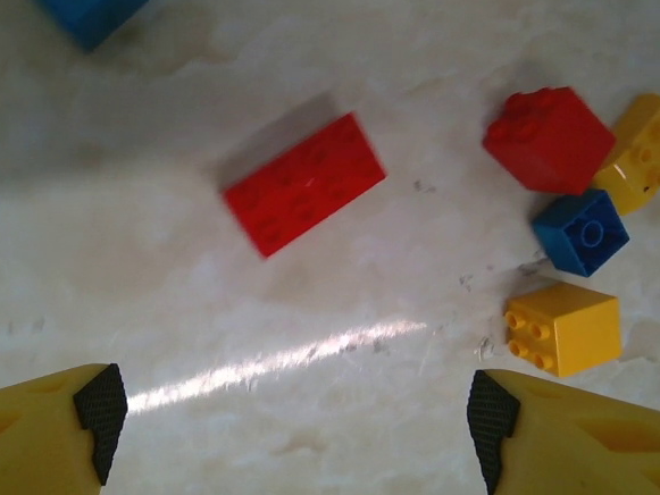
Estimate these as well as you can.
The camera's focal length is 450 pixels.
Query: Ranked by vertical place in the image, with rank 1 nearest the top edge, which of the small blue brick at column 579, row 231 or the yellow brick at column 562, row 325 has the higher-numbered rank?
Result: the yellow brick
Query: If this photo were rotated a quarter turn clockwise, which part would the red cube at column 546, row 137 end up in, bottom or top?
Result: bottom
